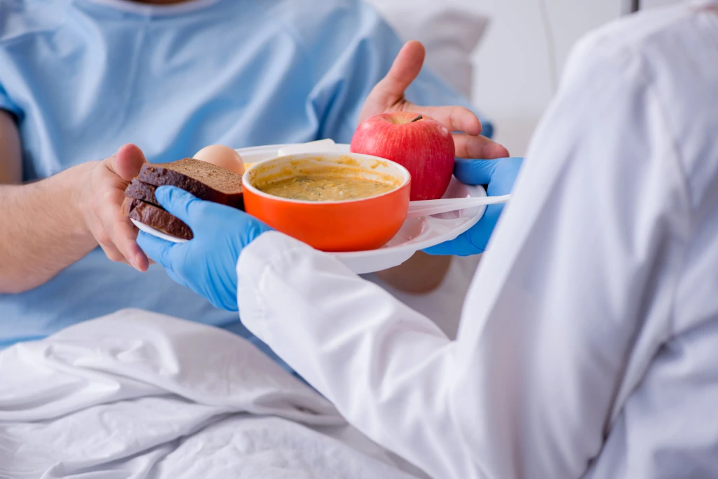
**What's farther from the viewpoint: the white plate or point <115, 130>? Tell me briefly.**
Point <115, 130> sits farther back.

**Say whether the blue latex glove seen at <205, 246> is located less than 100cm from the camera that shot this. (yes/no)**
Yes

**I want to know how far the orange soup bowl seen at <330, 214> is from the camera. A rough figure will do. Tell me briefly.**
65cm.

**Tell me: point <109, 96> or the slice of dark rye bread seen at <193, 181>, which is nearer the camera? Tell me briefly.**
The slice of dark rye bread seen at <193, 181>, by the look of it.

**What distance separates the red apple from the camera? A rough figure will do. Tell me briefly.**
75cm from the camera.

